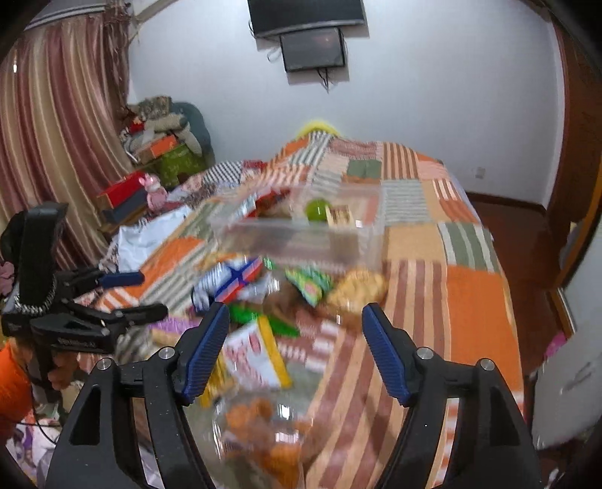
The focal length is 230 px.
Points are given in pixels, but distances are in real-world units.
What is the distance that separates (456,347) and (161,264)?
1.560 feet

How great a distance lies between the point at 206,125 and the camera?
1.63 metres

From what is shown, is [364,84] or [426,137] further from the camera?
[426,137]

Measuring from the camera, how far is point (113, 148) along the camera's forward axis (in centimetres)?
130.8

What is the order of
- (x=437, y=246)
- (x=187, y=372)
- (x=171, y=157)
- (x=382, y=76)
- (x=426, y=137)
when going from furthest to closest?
1. (x=171, y=157)
2. (x=426, y=137)
3. (x=382, y=76)
4. (x=437, y=246)
5. (x=187, y=372)

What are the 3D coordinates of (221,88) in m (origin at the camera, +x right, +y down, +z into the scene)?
(-0.557, -1.228, 1.397)

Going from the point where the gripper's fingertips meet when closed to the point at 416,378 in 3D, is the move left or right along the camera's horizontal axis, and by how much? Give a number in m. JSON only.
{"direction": "right", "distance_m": 0.041}

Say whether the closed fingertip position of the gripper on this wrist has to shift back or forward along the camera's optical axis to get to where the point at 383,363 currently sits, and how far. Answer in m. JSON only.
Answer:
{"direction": "back", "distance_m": 0.048}

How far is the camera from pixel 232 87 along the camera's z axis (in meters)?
1.38

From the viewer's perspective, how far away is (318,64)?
110.3cm

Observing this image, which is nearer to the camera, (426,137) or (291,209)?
(291,209)

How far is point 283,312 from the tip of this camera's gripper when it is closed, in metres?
0.10

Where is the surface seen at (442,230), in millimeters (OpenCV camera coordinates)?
(243, -31, 327)

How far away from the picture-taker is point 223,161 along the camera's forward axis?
71.21 inches

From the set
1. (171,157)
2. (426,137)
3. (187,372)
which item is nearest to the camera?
(187,372)

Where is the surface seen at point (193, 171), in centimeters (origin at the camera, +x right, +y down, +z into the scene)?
(-78.7, -61.4, 162.8)

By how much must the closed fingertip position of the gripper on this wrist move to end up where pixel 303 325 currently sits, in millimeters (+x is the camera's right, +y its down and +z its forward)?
(9, 44, 109)

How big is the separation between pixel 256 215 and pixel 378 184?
42.7 centimetres

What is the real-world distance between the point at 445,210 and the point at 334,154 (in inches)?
16.31

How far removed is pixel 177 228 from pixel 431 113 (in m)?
1.62

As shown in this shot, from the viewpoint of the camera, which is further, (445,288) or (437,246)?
(437,246)

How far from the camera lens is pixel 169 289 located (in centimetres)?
32.5

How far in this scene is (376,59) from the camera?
103.9 cm

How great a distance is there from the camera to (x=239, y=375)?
6.71 inches

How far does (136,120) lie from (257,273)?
84.98 inches

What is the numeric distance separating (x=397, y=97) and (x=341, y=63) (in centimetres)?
42.9

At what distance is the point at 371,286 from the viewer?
0.793 ft
